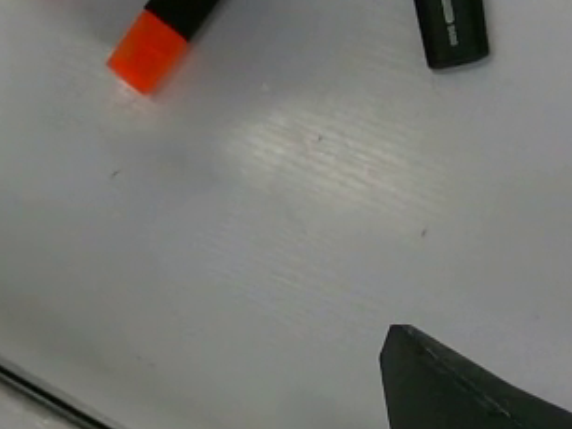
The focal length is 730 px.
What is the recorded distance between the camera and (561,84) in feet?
0.982

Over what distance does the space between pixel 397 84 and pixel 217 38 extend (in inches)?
3.38

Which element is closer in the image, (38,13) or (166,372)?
(166,372)

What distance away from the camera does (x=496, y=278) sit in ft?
0.979

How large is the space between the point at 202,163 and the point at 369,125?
7.7cm

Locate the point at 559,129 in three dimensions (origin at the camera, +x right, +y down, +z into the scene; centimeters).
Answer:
(10.5, -3.3, 29.8)

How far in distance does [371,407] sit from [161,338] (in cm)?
9.9

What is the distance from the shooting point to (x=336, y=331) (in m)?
0.313

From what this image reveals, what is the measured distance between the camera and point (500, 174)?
30.2cm

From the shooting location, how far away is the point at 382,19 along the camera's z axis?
32.0 centimetres

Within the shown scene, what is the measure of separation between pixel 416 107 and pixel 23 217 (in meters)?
0.197

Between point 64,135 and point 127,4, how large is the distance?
7.1cm

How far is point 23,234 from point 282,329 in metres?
0.142

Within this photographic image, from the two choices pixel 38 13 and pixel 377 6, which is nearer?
pixel 377 6

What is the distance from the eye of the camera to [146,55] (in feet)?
1.090

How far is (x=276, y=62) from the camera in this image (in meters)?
0.330

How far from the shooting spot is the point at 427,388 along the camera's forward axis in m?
0.121

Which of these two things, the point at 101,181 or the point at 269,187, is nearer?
the point at 269,187

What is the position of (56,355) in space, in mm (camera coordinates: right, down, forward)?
(-113, 69, 346)

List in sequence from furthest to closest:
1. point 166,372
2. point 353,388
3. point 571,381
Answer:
point 166,372
point 353,388
point 571,381

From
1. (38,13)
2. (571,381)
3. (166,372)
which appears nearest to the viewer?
(571,381)

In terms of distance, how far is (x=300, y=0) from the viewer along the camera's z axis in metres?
0.330

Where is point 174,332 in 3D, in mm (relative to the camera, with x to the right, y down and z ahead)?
(-52, 54, 331)
